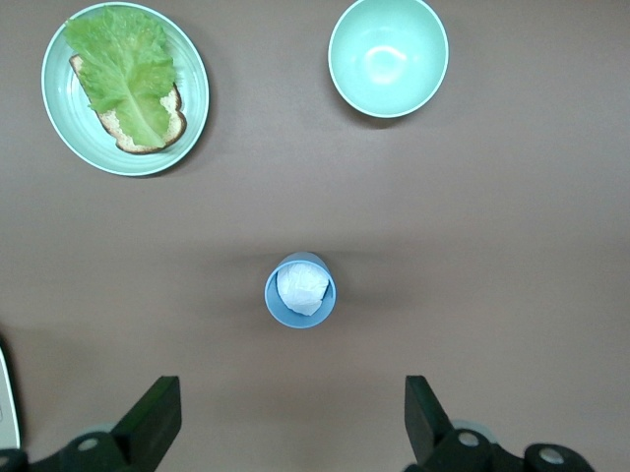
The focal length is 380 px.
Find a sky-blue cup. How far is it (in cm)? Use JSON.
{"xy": [285, 315], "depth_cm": 45.0}
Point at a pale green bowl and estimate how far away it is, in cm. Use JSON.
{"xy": [388, 48], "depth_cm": 46.3}
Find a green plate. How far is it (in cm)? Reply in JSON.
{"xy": [75, 122], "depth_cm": 47.4}
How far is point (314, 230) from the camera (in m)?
0.517
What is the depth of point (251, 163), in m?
0.500
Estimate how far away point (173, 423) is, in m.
0.144
